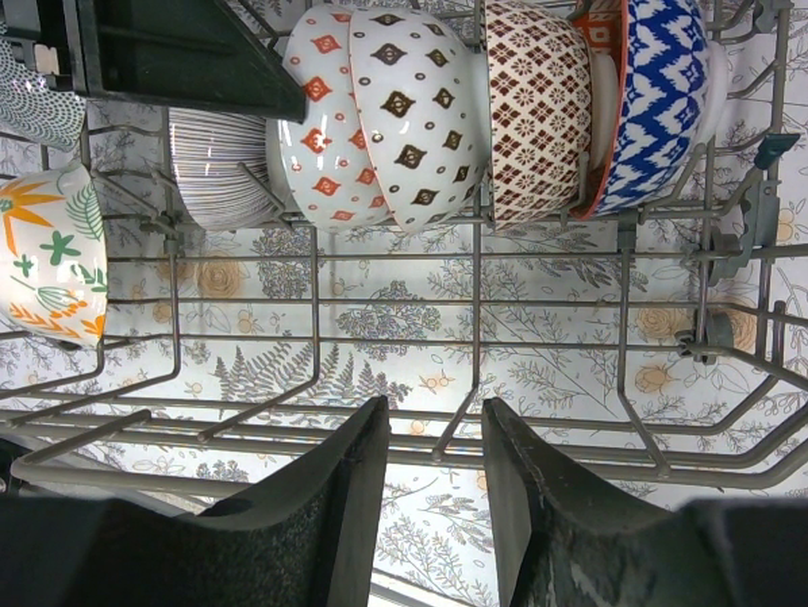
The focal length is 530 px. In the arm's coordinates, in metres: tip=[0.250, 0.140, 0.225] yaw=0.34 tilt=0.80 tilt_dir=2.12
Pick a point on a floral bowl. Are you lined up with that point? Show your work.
Floral bowl: pixel (52, 246)
Where the gripper would land if it went straight down: (506, 327)
Offset right in the image ~ -0.247 m
Offset up in the image ~ 0.052 m
Image right, in the arm's axes = (cos(yaw), sin(yaw)) = (cos(0.34), sin(0.34)) = (0.943, 0.333)
Image up, in the arm's axes = (-sin(yaw), cos(yaw)) = (-0.333, 0.943)
Move = offset right * image right + offset up * image up = -0.247 * (0.943, 0.333) + 0.052 * (-0.333, 0.943) = (-0.250, -0.033) m
New position = tip + move = (0.250, 0.140) + (-0.250, -0.033) = (0.000, 0.107) m
Distance to move = sqrt((-0.250)**2 + (-0.033)**2) = 0.252 m
Lined up (within 0.02 m)? 0.252 >= 0.02, so no
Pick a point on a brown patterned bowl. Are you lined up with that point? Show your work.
Brown patterned bowl: pixel (538, 60)
Where the gripper would land if it went straight down: (506, 327)
Offset right in the image ~ 0.024 m
Offset up in the image ~ 0.125 m
Image right, in the arm's axes = (cos(yaw), sin(yaw)) = (cos(0.34), sin(0.34)) = (0.943, 0.333)
Image up, in the arm's axes = (-sin(yaw), cos(yaw)) = (-0.333, 0.943)
Move = offset right * image right + offset up * image up = 0.024 * (0.943, 0.333) + 0.125 * (-0.333, 0.943) = (-0.019, 0.126) m
New position = tip + move = (0.250, 0.140) + (-0.019, 0.126) = (0.231, 0.266) m
Distance to move = sqrt((-0.019)**2 + 0.126**2) = 0.127 m
Lined up (within 0.02 m)? 0.127 >= 0.02, so no
